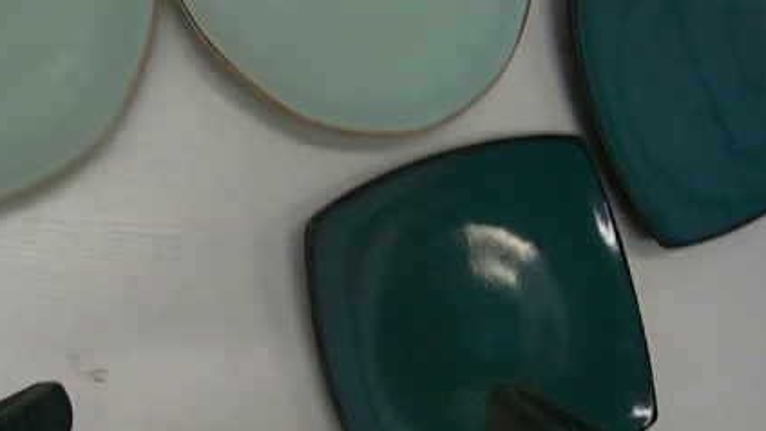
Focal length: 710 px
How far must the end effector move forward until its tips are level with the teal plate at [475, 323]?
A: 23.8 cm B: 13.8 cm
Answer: B: 13.8 cm
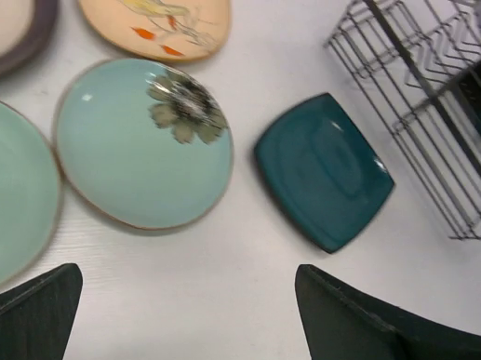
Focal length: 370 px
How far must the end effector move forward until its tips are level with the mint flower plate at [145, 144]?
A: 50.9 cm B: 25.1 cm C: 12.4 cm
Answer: B: 25.1 cm
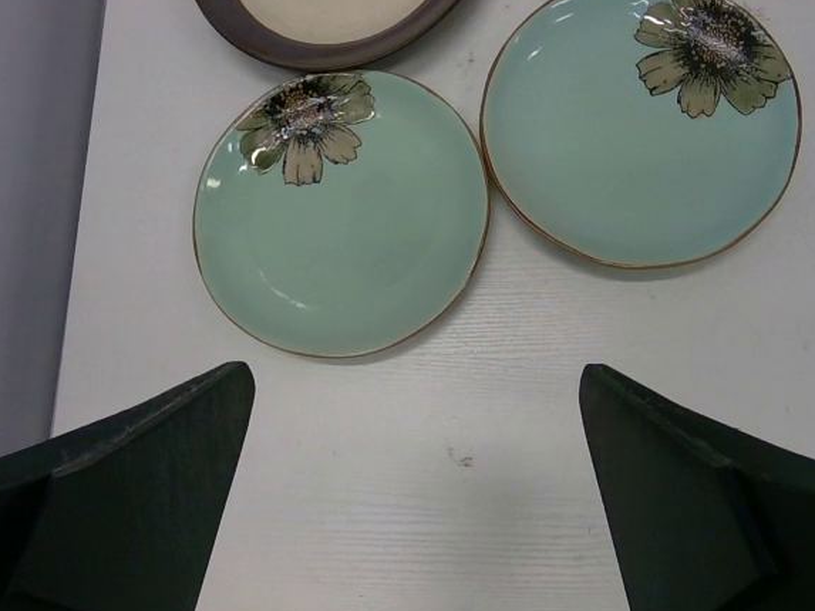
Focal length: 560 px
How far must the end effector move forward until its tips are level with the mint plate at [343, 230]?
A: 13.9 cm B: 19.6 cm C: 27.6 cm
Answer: B: 19.6 cm
